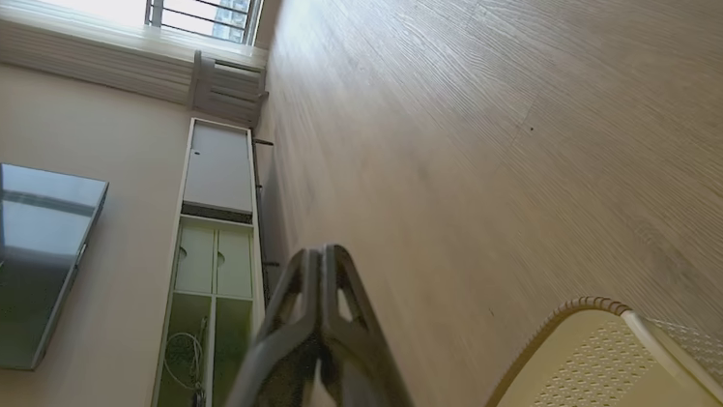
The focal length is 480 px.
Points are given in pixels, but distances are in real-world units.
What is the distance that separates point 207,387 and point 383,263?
685 millimetres

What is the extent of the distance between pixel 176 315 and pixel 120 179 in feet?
4.429

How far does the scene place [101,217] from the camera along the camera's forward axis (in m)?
2.396

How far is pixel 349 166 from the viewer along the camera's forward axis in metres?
1.549

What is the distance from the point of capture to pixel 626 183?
0.594 metres

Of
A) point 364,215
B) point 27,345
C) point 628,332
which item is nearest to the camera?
point 628,332

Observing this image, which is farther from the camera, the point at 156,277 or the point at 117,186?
the point at 117,186

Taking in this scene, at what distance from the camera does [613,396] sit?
0.487m

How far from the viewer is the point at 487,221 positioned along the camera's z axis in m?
0.835

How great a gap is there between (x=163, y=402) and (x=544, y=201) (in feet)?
4.660

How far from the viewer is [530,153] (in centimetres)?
75.7

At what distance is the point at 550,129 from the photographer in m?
0.723

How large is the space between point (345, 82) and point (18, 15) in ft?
9.957

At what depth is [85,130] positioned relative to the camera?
297.1cm

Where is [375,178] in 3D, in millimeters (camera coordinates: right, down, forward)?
(37, -68, 1326)

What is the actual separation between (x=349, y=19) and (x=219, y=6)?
2379mm

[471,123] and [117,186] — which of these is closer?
[471,123]

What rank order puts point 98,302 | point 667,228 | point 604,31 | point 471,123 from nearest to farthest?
point 667,228
point 604,31
point 471,123
point 98,302

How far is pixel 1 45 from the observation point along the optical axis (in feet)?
10.717

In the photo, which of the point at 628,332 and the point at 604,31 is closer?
the point at 628,332

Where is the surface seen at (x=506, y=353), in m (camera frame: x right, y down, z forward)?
(0.216, 0.227, 0.755)

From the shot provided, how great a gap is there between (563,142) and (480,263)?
251mm

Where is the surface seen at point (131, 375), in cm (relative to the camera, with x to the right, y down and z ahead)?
(-87.4, 65.8, 176.9)
